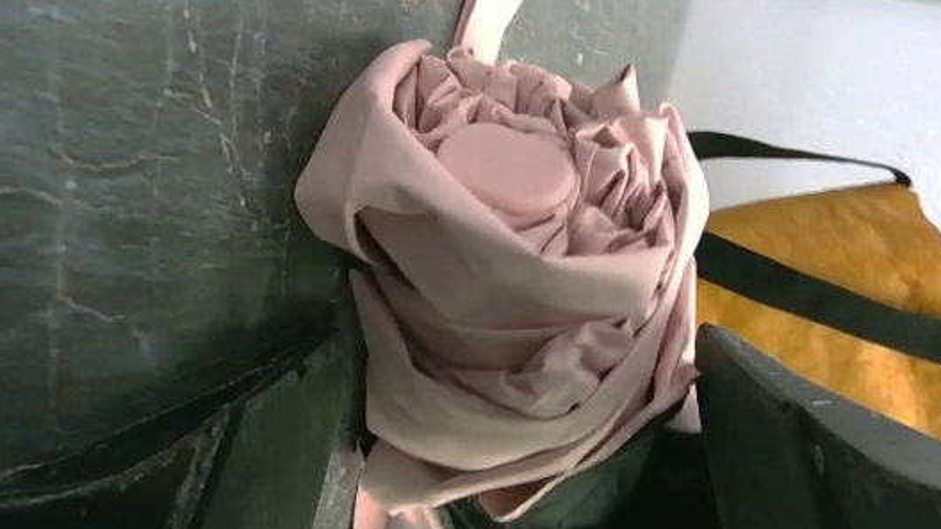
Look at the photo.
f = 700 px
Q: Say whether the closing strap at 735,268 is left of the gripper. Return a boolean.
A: False
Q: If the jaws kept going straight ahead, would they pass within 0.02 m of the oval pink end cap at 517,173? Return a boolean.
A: False
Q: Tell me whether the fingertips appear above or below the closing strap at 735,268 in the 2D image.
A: Below.
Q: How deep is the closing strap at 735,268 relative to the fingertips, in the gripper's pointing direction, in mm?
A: Roughly 217 mm.
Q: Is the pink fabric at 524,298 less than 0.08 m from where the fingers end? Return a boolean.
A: True
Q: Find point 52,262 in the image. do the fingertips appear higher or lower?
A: Lower.
